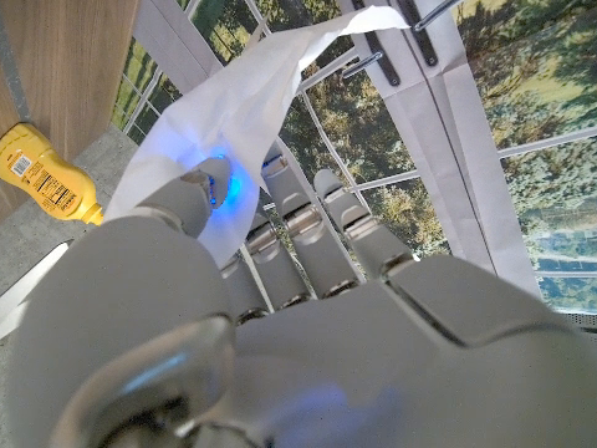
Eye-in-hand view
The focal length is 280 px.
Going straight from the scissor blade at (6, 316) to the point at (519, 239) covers 590 millimetres.
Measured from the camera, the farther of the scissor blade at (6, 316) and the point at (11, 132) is the point at (11, 132).
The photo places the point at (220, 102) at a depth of 137 millimetres.
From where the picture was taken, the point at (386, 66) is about 385 millimetres away.
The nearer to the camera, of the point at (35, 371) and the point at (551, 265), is the point at (35, 371).
